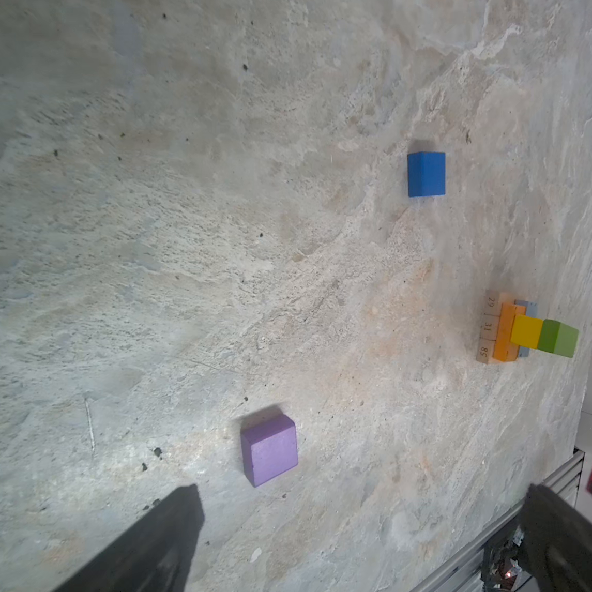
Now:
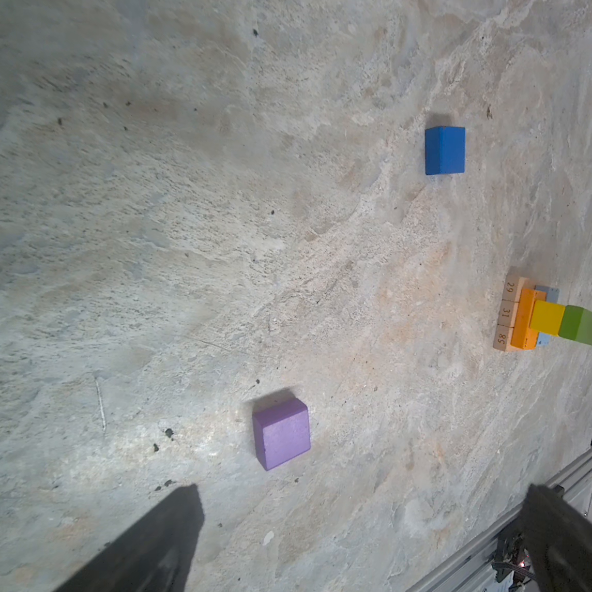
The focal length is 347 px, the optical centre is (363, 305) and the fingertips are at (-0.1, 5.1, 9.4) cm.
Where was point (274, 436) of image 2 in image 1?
[262, 452]
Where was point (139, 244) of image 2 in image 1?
[131, 268]
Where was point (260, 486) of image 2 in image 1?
[248, 503]
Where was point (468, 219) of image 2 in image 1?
[450, 238]
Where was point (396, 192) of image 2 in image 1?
[380, 213]
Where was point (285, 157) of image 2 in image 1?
[273, 182]
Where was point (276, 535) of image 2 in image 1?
[263, 552]
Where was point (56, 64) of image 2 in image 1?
[53, 99]
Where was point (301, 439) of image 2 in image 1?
[289, 455]
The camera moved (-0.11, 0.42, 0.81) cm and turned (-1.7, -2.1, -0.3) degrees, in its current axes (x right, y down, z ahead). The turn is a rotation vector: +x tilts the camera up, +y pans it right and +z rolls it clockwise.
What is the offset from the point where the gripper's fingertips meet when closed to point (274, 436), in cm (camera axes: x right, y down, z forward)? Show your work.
Match in image 1: (262, 452)
Lens distortion: small
Without the rotation = (262, 452) rotated by (1.7, 2.1, 0.3) degrees = (276, 438)
Parallax in x = 276 - 274 = 2 px, too small to triangulate
Estimated depth ≈ 20.1 cm
Right of the camera ≈ -5.2 cm
Down from the camera ≈ 7.1 cm
From the fingertips = (right, down, depth) - fingertips = (-5.2, 7.1, 20.1) - (-0.1, 5.1, 9.4) = (-5.1, 2.0, 10.7) cm
Would the fingertips close on that exact spot? no
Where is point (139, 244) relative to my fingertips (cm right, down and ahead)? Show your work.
Match in image 1: (131, 268)
Lens distortion: small, but non-square pixels can throw off triangulation
Estimated depth ≈ 15.5 cm
Right of the camera = (x - centre x) · depth / focal length = (139 - 363) · 15.5 / 347 = -10.0 cm
Down from the camera = (y - centre y) · depth / focal length = (244 - 305) · 15.5 / 347 = -2.7 cm
From the fingertips = (right, down, depth) - fingertips = (-10.0, -2.7, 15.5) - (-0.1, 5.1, 9.4) = (-9.9, -7.8, 6.1) cm
Would the fingertips close on that exact spot? no
